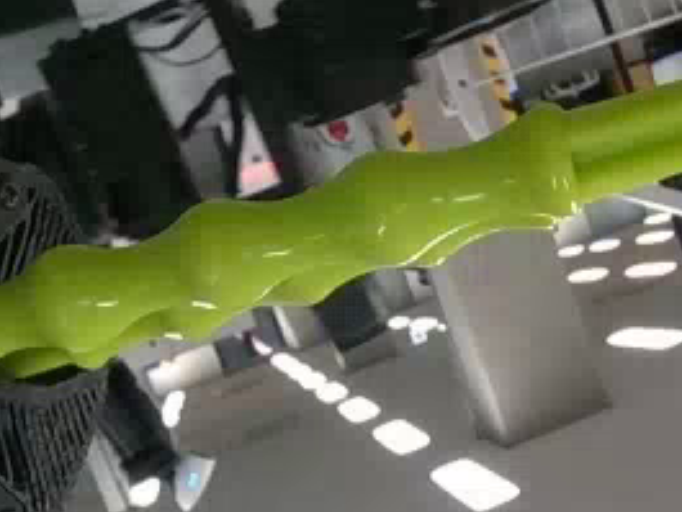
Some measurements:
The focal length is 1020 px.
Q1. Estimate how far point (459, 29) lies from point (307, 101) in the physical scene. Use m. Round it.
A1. 0.07 m

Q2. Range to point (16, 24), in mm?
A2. 2775 mm

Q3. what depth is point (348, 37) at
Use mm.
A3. 438 mm

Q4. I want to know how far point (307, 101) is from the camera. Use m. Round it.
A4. 0.45 m

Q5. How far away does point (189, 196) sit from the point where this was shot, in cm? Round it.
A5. 48 cm

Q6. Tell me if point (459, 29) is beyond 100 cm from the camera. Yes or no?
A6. No

